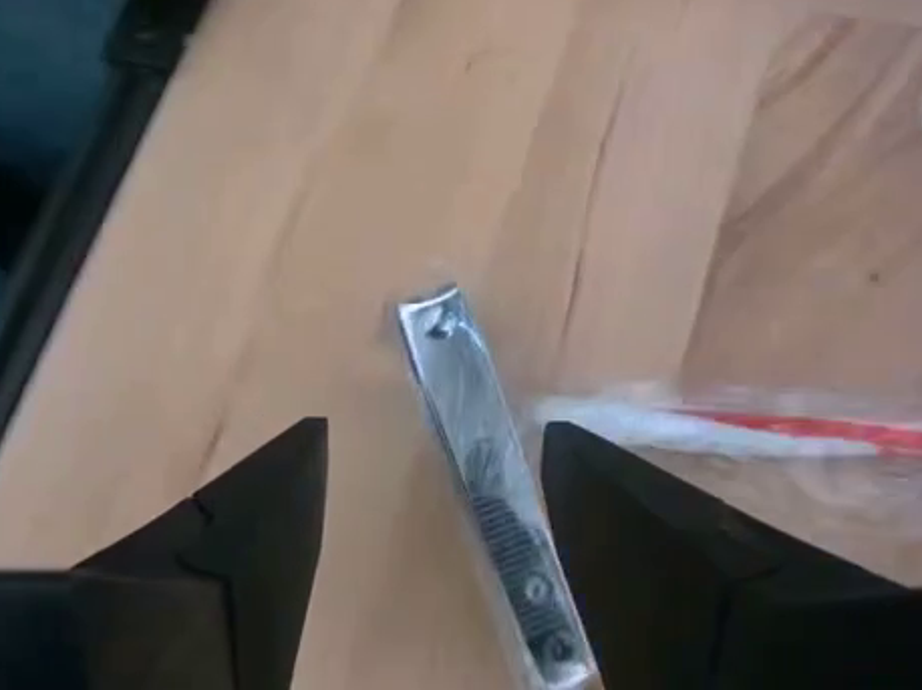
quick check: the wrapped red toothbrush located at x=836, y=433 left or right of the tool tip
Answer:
Right.
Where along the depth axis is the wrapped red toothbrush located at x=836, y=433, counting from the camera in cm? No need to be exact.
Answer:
About 13 cm.
